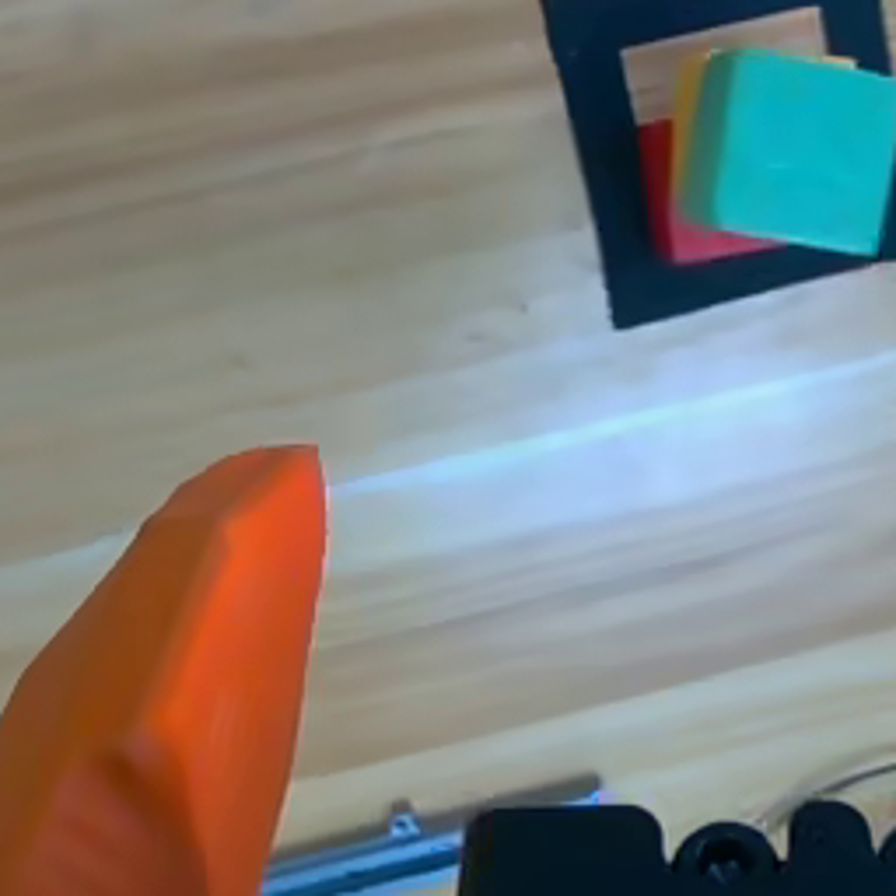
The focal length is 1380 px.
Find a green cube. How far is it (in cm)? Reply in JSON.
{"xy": [792, 148], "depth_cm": 34.1}
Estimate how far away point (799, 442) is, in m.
0.44
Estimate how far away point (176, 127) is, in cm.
40.1
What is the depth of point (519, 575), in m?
0.44
